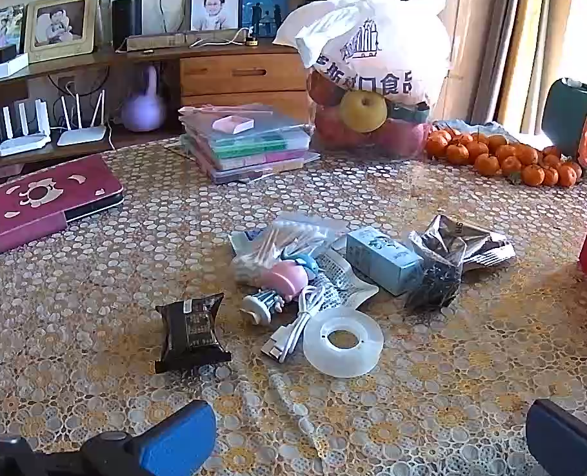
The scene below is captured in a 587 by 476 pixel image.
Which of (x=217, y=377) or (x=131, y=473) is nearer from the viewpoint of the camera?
(x=131, y=473)

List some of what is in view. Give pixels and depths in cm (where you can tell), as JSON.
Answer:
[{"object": "clear tape roll", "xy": [342, 339]}, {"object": "dark foil bag", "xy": [454, 257], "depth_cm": 40.0}, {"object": "white cable", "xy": [295, 330]}, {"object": "fruit bag", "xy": [369, 73], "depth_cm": 61.7}, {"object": "pink toy", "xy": [280, 283], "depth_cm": 38.4}, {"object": "black packet", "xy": [191, 332], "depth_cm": 33.7}]

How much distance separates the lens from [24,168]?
5.804 ft

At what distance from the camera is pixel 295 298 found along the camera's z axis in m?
0.386

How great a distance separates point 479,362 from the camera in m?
0.345

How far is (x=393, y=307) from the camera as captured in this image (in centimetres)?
40.5

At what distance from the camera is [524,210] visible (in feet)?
1.897

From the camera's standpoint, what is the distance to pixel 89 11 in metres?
1.752

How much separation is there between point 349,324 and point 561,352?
18.2 cm

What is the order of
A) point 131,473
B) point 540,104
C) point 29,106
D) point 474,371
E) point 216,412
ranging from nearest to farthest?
point 131,473, point 216,412, point 474,371, point 540,104, point 29,106

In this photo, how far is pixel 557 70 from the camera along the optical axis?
152.3 cm

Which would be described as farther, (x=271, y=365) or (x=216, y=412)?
(x=271, y=365)

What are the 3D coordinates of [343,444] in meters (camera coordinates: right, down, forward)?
(0.029, 0.131, 0.286)

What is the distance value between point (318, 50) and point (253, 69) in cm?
122.3

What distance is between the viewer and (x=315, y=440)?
288 mm

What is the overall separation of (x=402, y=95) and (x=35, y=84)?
174.2 centimetres

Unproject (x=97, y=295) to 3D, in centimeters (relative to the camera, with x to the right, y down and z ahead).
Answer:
(-18.3, 4.9, 41.9)

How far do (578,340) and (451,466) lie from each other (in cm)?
18.6
